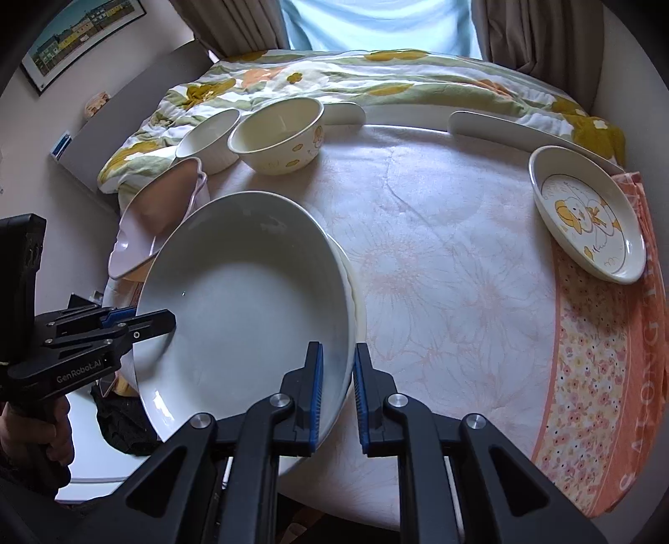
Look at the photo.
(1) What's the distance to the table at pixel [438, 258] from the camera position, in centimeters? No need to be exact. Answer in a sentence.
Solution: From where the picture was taken, the table at pixel [438, 258] is about 20 cm away.
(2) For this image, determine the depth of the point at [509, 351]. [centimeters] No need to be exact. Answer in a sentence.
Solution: The point at [509, 351] has a depth from the camera of 15 cm.
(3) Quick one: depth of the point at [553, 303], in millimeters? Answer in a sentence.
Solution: Seen from the camera, the point at [553, 303] lies at a depth of 155 mm.
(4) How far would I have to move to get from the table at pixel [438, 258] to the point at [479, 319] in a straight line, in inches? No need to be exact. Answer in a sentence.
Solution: The real-world distance between the table at pixel [438, 258] and the point at [479, 319] is approximately 2 in.
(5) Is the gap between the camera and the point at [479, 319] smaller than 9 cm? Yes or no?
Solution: no
